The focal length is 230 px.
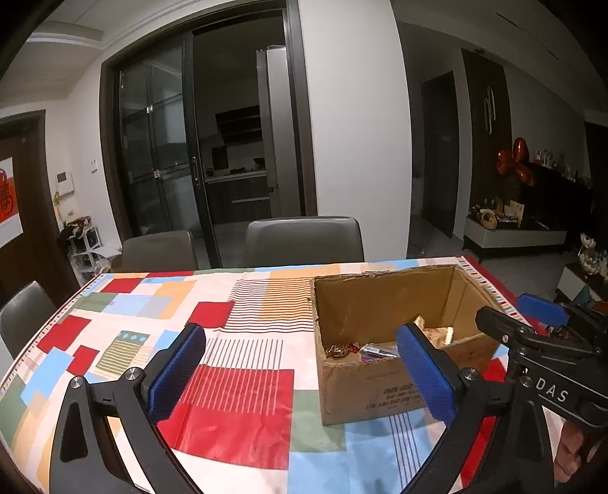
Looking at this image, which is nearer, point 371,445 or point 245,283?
point 371,445

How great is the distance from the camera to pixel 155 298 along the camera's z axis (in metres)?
0.56

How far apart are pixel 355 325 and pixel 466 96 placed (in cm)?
271.5

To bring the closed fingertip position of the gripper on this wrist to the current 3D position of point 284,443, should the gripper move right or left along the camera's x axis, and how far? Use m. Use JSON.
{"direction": "left", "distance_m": 0.022}

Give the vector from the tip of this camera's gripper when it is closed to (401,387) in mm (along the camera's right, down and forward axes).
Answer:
(108, 105, 78)

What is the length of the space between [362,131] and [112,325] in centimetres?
141.3

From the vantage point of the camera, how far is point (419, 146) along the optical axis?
2.90 metres

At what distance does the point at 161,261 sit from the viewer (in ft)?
2.40

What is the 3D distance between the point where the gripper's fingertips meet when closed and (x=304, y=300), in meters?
0.40

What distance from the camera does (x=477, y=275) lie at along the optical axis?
0.53m

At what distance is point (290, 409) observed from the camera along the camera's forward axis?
0.930ft

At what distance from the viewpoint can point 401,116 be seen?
1.09 m

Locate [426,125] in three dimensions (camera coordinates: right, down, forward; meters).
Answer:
(1.799, -1.915, 2.608)

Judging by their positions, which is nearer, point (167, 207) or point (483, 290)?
point (483, 290)

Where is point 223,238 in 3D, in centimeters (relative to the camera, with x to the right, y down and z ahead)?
(-103.8, -27.3, 300.0)

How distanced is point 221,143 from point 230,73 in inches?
45.86

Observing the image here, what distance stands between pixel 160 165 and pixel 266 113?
2.721ft

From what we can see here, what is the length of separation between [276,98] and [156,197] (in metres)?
1.10

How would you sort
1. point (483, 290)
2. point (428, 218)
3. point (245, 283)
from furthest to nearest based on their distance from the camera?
point (428, 218)
point (245, 283)
point (483, 290)

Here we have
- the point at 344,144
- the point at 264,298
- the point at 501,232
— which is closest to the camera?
the point at 264,298

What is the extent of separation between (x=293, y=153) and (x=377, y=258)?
867mm

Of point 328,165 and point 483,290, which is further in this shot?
point 328,165

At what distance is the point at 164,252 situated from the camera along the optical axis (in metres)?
0.73

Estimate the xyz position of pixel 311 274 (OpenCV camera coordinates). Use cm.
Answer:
(2.8, 4.3, 62.1)

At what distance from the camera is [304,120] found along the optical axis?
44.78 inches

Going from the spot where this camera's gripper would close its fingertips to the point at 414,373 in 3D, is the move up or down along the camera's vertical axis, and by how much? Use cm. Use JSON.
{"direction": "down", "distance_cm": 2.0}

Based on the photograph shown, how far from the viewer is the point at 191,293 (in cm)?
57.8
